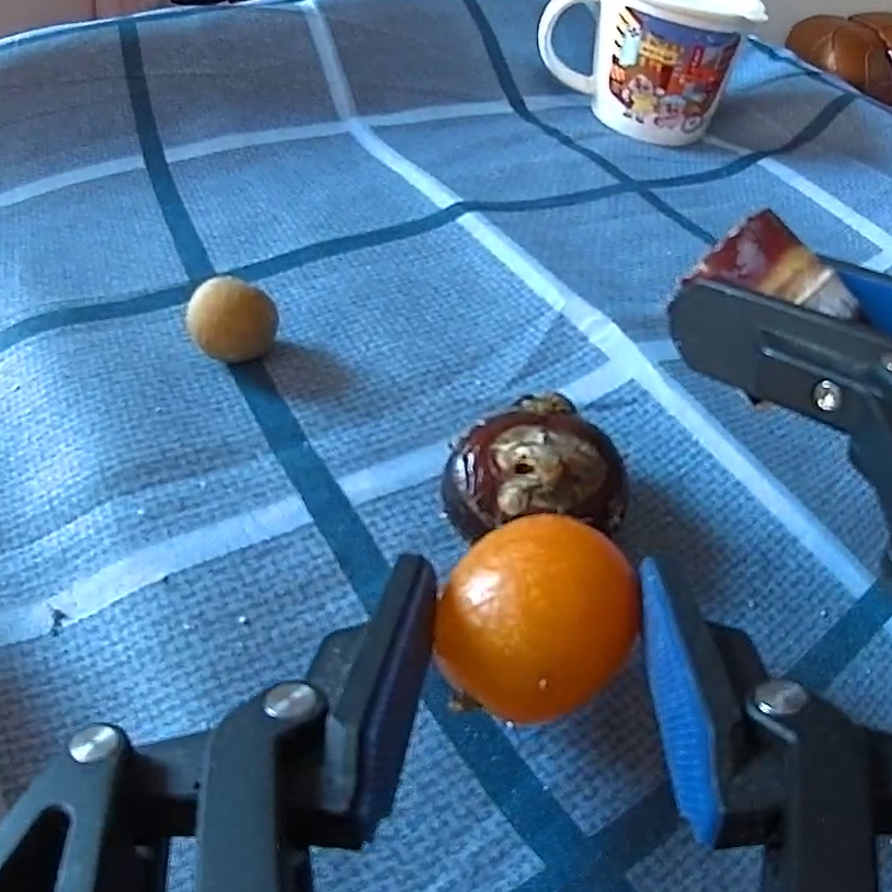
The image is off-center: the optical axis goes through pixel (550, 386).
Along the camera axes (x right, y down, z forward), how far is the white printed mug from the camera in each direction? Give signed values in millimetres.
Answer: (73, -200, 311)
